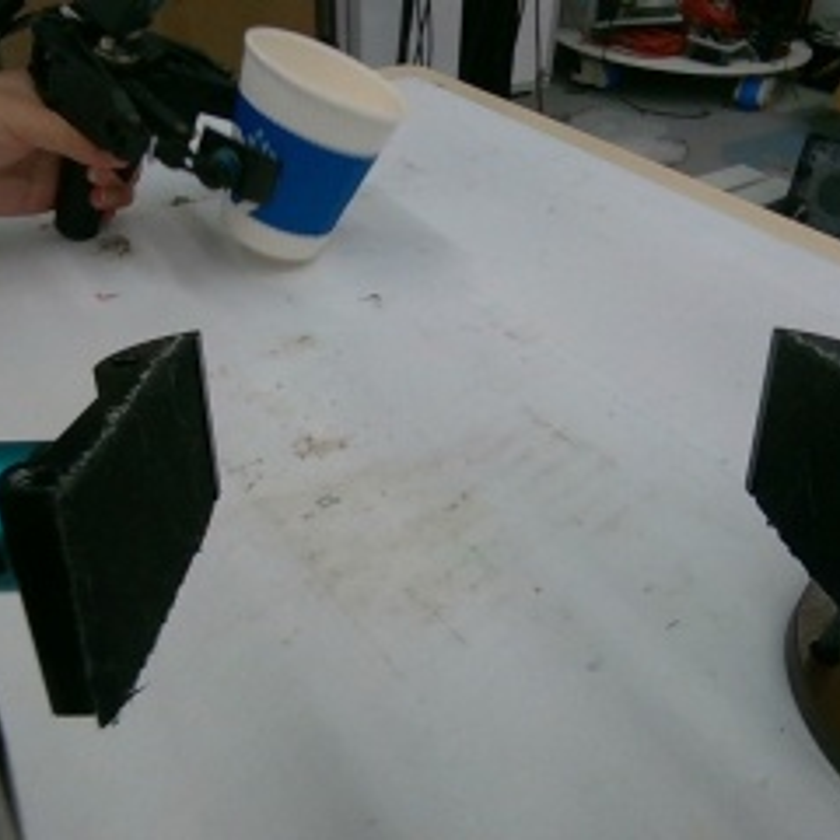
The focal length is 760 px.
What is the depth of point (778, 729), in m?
0.221
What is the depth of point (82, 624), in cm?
7.1
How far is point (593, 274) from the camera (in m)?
0.425
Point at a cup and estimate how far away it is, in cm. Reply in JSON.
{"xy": [316, 113], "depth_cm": 35.2}
